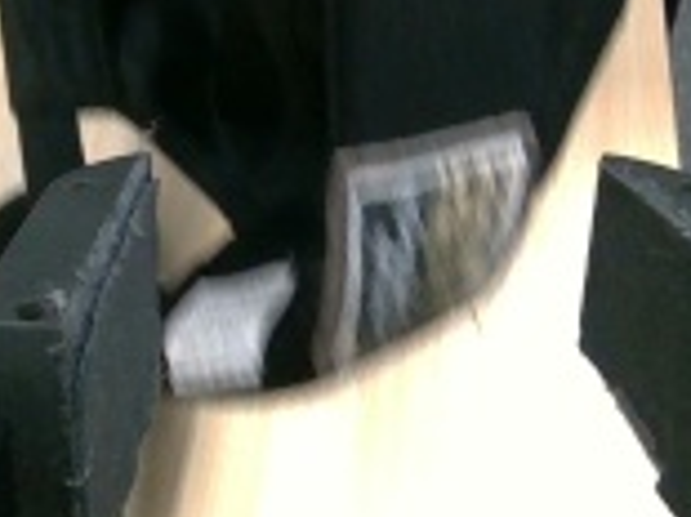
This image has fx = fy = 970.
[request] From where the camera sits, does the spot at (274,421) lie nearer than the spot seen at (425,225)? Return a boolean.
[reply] false
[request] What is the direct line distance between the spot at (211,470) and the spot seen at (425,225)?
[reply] about 177 mm
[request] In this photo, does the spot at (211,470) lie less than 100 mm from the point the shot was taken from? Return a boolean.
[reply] false
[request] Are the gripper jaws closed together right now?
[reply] No, they're apart.
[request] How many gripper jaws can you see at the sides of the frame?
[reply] Two gripper jaws are visible, one on each side.
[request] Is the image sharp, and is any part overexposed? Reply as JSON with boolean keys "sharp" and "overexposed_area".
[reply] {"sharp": false, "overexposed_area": true}
